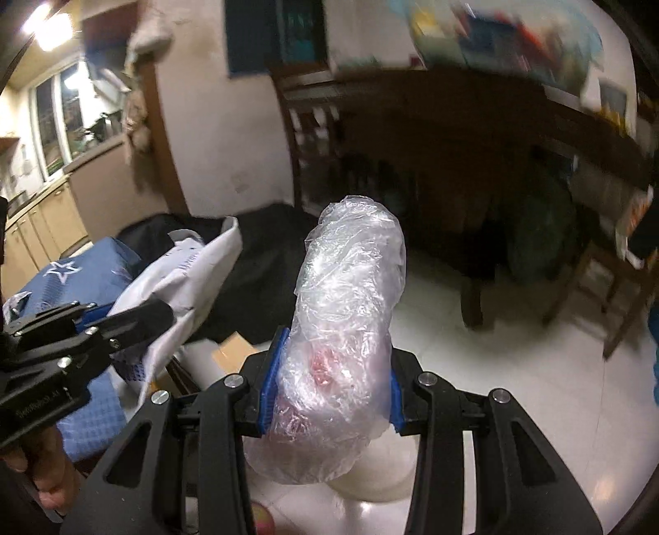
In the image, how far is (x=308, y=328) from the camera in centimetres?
10.0

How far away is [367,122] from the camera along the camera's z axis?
20.13 inches

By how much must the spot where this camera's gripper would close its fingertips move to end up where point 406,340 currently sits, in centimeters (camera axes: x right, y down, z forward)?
(23.5, 18.2, 63.0)

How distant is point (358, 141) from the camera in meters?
0.56

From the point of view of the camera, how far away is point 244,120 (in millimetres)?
1044

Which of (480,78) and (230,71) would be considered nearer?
(480,78)

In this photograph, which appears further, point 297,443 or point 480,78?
point 480,78

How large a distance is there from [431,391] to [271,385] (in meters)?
0.05

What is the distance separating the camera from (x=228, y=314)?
2.370 ft

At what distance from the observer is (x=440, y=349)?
0.71 m

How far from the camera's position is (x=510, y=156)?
0.33m

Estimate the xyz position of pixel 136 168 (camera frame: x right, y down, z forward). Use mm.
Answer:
(-1032, -543, 944)

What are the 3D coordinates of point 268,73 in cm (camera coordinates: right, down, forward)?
(-33.6, -104.0, 98.7)

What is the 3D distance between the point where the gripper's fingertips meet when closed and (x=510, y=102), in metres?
0.34

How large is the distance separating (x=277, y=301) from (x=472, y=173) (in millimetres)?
639

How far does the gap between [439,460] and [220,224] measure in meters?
1.26

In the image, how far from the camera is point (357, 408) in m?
0.08

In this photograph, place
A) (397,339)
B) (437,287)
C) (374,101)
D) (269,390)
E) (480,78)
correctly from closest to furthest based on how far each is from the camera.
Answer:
1. (269,390)
2. (480,78)
3. (374,101)
4. (397,339)
5. (437,287)

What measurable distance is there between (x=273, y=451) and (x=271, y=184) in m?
1.42

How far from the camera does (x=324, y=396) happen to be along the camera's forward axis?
8.2cm

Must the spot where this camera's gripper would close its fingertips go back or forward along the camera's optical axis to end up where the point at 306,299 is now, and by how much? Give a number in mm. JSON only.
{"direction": "back", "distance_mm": 22}

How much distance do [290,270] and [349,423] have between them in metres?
0.75

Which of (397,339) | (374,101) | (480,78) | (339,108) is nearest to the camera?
(480,78)

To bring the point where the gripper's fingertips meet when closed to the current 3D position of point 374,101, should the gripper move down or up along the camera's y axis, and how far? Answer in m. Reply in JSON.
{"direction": "up", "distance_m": 0.318}

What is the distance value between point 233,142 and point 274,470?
1306mm

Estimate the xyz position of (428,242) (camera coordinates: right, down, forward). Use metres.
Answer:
(0.340, -0.103, 0.849)

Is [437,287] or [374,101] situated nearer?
[374,101]
